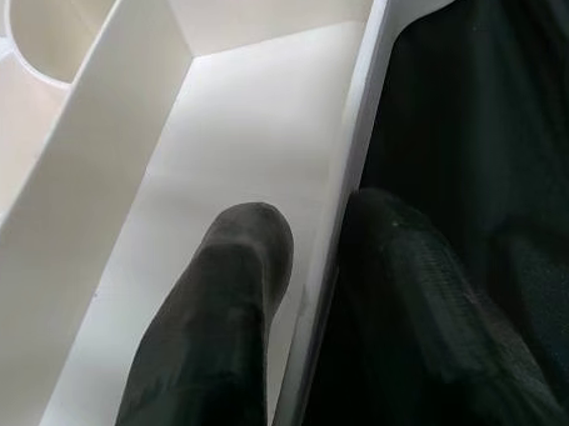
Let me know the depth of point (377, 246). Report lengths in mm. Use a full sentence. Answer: Point (377, 246) appears at a camera distance of 75 mm.
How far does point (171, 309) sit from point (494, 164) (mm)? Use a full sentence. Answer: The segment joining point (494, 164) and point (171, 309) has a length of 87 mm.
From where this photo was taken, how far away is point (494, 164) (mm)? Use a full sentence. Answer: The distance from the camera to point (494, 164) is 120 mm.
